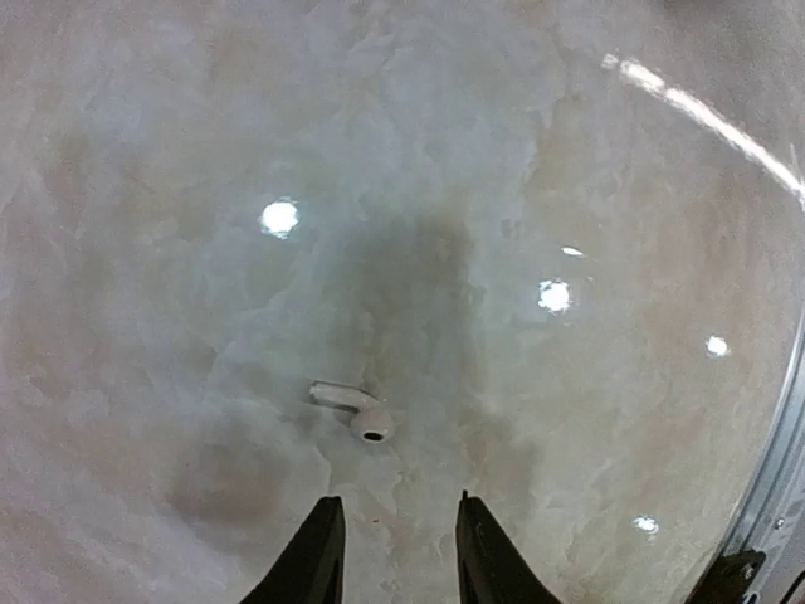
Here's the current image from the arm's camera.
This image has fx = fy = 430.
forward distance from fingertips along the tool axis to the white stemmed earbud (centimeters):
5.9
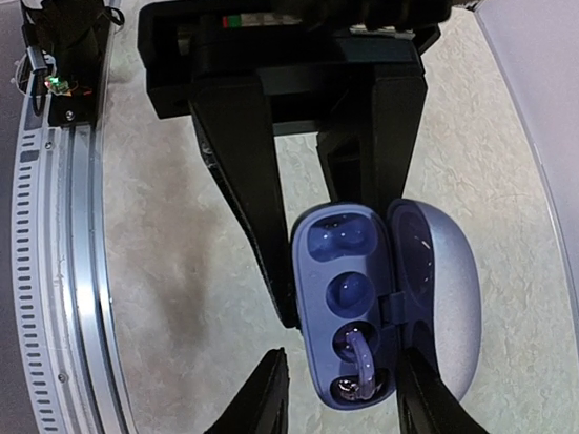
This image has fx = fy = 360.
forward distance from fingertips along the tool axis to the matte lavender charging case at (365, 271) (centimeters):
1.3
